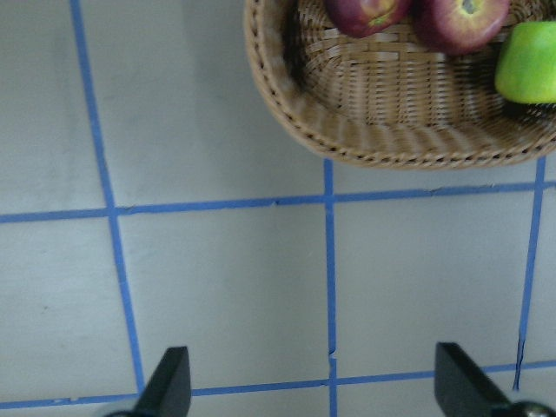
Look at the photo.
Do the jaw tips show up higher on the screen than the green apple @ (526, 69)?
No
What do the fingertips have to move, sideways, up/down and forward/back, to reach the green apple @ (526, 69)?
0.204 meters right / 0.158 meters up / 0.213 meters forward
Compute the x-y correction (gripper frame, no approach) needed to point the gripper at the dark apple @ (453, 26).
0.135 meters right / 0.192 meters up
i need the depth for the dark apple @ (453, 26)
Approx. 0.344 meters
